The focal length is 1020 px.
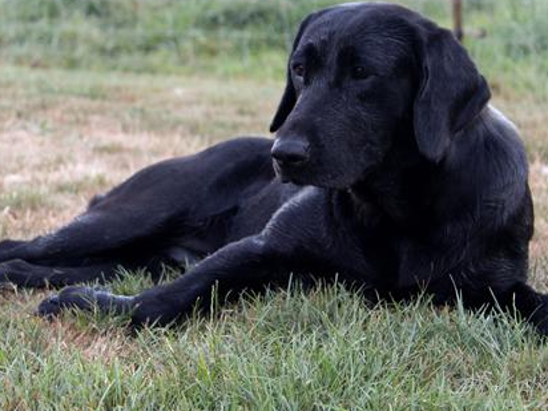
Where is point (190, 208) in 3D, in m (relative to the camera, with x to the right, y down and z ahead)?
(-0.32, 0.01, 3.98)

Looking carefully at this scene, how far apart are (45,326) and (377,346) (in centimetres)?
98

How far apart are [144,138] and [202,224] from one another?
9.64 feet

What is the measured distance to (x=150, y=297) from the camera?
3.11 m

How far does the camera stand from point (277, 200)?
148 inches

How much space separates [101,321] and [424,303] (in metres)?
0.96

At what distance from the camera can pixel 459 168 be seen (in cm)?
316

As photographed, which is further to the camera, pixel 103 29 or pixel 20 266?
pixel 103 29

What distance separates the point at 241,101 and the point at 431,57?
5542mm

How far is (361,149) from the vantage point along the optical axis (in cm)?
304

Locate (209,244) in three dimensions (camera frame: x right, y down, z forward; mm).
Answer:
(-249, 149, 3954)

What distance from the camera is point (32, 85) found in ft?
29.8

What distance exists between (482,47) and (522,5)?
0.84m

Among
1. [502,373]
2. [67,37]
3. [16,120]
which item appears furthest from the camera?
[67,37]

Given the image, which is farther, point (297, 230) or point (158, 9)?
point (158, 9)

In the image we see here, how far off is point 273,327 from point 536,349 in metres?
0.73

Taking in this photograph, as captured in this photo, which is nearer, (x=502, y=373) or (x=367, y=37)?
(x=502, y=373)

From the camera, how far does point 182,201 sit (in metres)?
3.97

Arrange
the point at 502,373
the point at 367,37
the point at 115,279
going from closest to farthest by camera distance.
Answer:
the point at 502,373
the point at 367,37
the point at 115,279

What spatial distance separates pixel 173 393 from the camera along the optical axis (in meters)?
2.34

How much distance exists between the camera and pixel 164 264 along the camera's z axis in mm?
3875

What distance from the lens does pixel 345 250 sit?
3.29 metres

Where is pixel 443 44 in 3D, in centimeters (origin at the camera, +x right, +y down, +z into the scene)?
(52, -49, 314)
